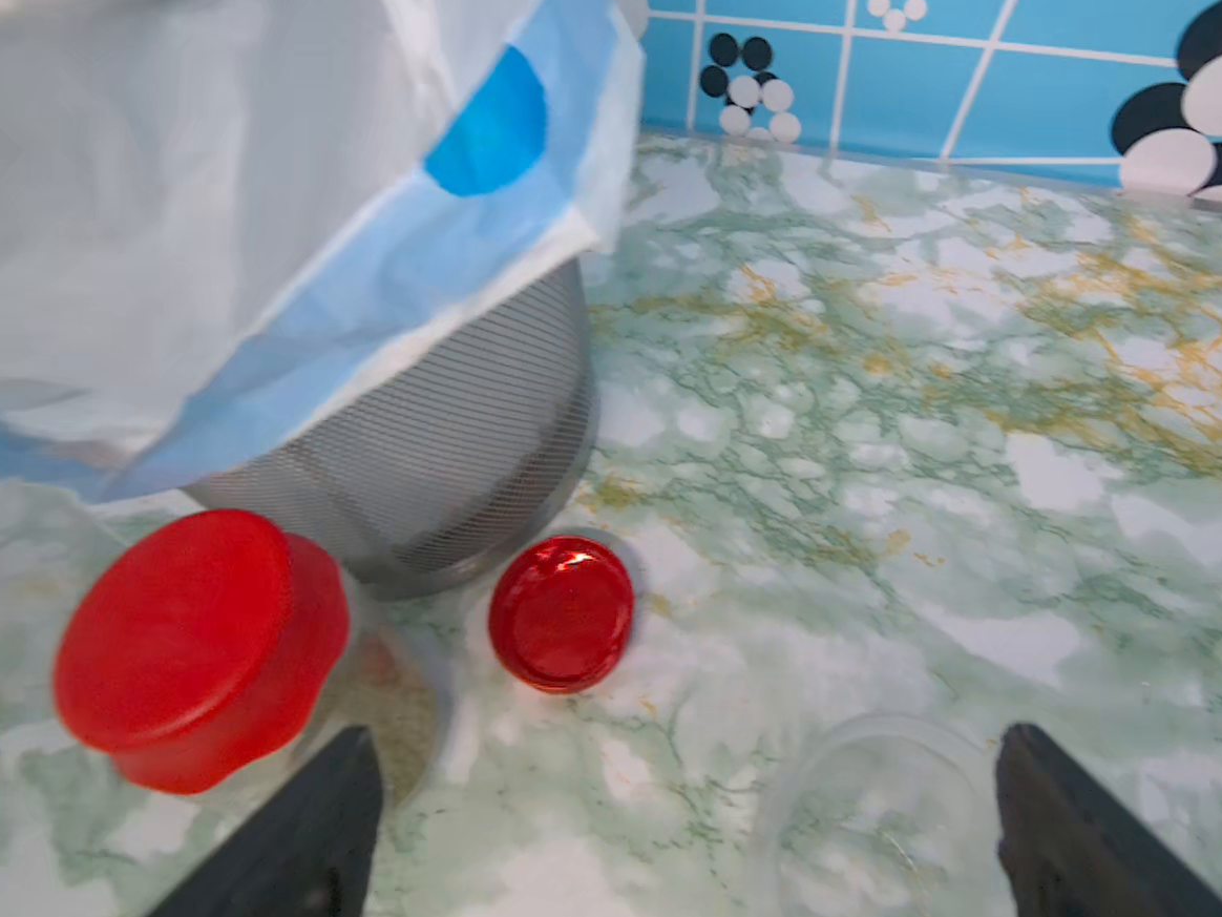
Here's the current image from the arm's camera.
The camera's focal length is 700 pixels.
**Question:** How wide is the red lid near 563,603 from the gripper's point of view? Tell me briefly.
**Answer:** Looks like 6.4 cm.

**Question:** What is the distance between the camera and the white bag near 66,29? Answer in a sentence.
**Answer:** It's about 12.7 cm away.

**Question:** What is the depth value of the red lid near 563,603? Tell me briefly.
**Answer:** Roughly 32.5 cm.

